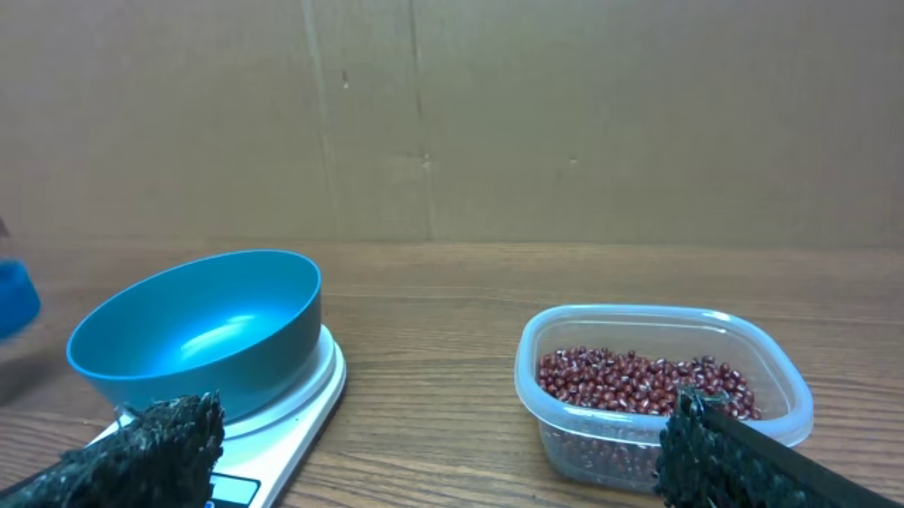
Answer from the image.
How far off is the scale seen at [269, 439] from whoever took this picture?
1. 31.4 cm
2. 50.3 cm
Answer: 1.
Which side of the fingers is the bowl seen at [208, 329] on, and how far over?
1. left by 21.0 cm
2. right by 21.0 cm
Answer: 1.
How far ahead along the tool axis is the bowl seen at [208, 329] from the TCP?
1. 14.0 cm
2. 7.6 cm
3. 25.8 cm
4. 4.2 cm
Answer: 3.
